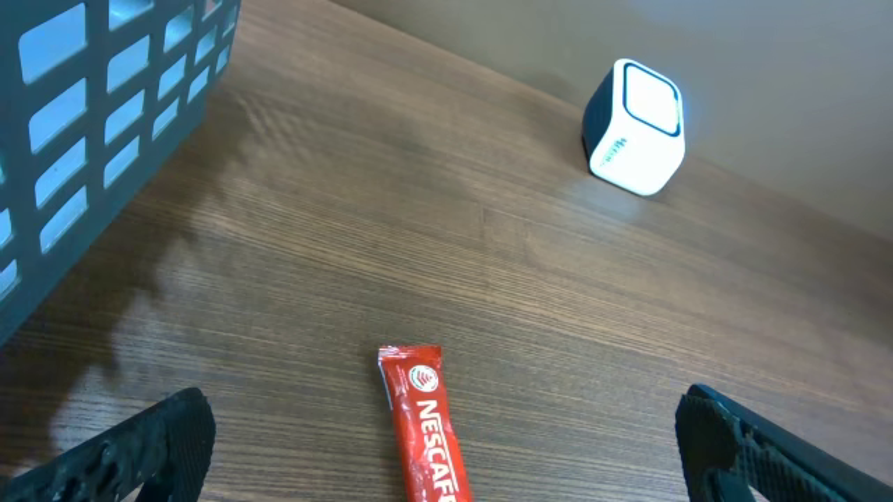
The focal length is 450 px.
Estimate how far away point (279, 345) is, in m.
0.21
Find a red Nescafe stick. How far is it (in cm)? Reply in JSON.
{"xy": [436, 478], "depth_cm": 18.8}
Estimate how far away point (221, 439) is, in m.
0.18
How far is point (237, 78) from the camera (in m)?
0.34
